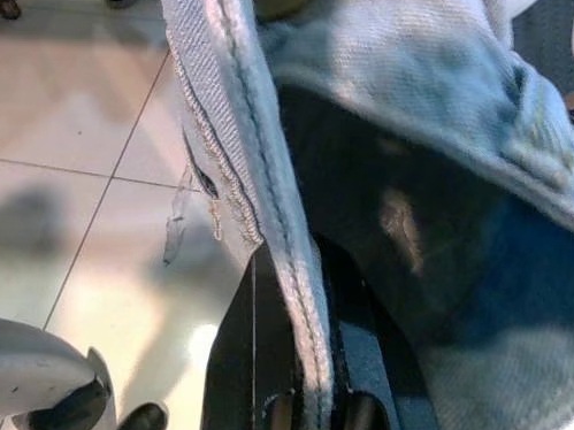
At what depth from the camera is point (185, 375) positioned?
773 millimetres

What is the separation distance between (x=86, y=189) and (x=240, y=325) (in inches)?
37.73

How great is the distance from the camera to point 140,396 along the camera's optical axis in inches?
29.99

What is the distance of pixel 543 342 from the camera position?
9.9cm

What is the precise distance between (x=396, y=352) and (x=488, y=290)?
0.056 meters

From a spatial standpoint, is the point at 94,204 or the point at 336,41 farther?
the point at 94,204

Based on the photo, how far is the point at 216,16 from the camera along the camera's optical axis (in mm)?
61

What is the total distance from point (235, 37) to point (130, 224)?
0.897 m

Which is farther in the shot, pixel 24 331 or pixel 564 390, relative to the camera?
pixel 24 331

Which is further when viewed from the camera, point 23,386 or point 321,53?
point 23,386

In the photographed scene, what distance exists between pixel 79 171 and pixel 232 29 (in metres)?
0.996

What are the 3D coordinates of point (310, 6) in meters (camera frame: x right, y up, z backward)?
(0.005, 0.050, -0.108)

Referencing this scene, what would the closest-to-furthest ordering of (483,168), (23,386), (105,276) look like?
(483,168) < (23,386) < (105,276)

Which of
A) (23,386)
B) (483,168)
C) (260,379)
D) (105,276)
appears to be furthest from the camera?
(105,276)

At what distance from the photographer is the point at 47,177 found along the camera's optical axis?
949 mm

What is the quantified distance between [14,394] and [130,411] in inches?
15.92

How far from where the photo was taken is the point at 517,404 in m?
0.097

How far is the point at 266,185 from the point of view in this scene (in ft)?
0.213

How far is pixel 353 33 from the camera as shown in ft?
0.337

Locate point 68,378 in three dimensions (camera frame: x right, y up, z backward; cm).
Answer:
(-21.3, -15.9, -44.4)

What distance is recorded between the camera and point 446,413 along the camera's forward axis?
0.337 ft

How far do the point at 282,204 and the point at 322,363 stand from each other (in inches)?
0.94

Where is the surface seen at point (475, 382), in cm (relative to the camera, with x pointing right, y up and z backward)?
(4.1, -3.6, -10.4)
